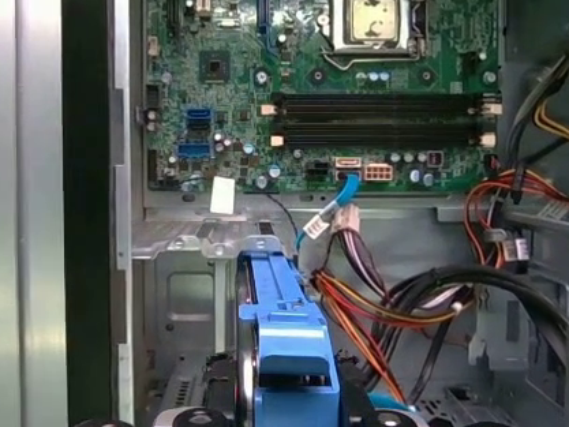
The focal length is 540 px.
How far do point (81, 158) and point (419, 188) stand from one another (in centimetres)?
24.6

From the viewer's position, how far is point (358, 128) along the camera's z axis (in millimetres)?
374

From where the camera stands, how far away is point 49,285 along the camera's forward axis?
392mm

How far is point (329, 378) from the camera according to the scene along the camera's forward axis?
13.7 cm

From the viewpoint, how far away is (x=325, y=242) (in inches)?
15.51

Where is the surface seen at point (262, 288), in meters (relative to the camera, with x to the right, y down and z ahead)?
(-0.008, 0.025, 0.183)

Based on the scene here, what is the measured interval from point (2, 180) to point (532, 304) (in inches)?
14.17

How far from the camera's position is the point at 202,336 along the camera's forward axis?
39.8 centimetres

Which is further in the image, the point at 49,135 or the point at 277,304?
the point at 49,135

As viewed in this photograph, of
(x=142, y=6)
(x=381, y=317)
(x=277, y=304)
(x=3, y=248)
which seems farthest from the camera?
(x=3, y=248)

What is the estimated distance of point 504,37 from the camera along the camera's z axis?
38.7 cm

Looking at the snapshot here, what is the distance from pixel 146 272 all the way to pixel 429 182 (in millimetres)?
210

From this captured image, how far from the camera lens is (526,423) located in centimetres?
36.4

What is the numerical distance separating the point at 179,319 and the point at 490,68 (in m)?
0.28

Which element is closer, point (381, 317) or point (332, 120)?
point (381, 317)

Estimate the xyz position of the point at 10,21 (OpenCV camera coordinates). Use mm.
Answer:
(-202, -141, 372)

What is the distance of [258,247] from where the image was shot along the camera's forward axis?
0.24m

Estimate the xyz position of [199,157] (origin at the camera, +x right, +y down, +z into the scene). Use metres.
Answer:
(-0.059, -0.039, 0.370)

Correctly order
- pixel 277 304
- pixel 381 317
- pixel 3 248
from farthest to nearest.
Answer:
pixel 3 248 > pixel 381 317 > pixel 277 304

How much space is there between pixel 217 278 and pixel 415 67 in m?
0.22

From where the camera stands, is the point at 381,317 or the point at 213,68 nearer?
the point at 381,317

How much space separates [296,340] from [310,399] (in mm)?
14

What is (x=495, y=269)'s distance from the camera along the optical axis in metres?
0.33
